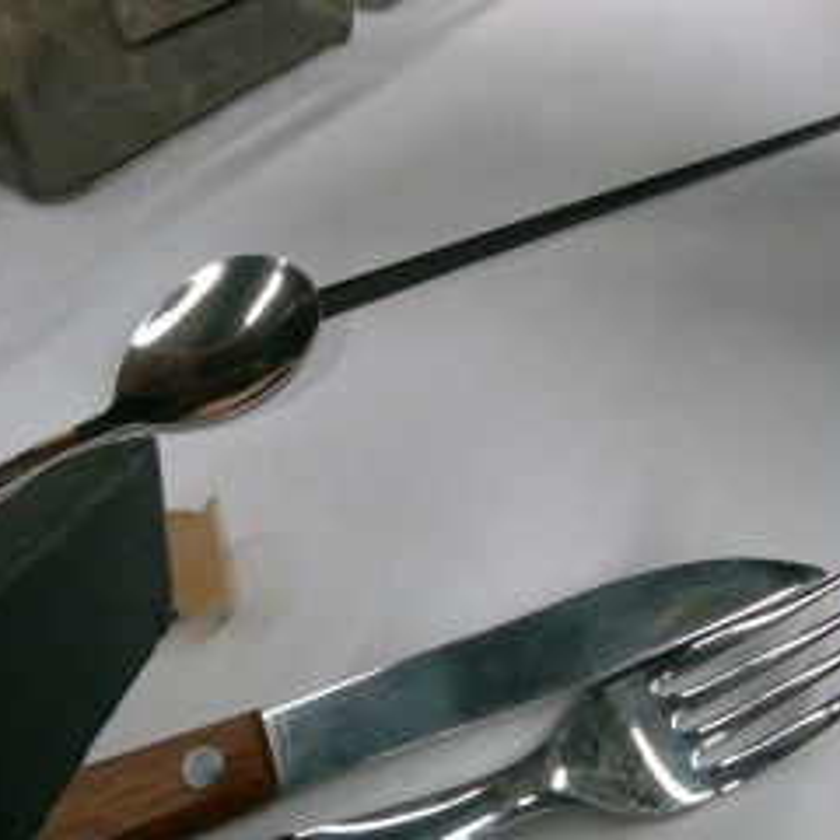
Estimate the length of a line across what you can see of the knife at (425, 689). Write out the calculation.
Physical size ~ 1.3 cm
Edge pixels: (414, 656), (440, 732)
Size in the image = sqrt((440 - 414)**2 + (732 - 656)**2) = 80 px
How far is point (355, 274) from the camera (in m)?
0.202
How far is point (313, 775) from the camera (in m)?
0.117
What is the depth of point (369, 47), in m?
0.290
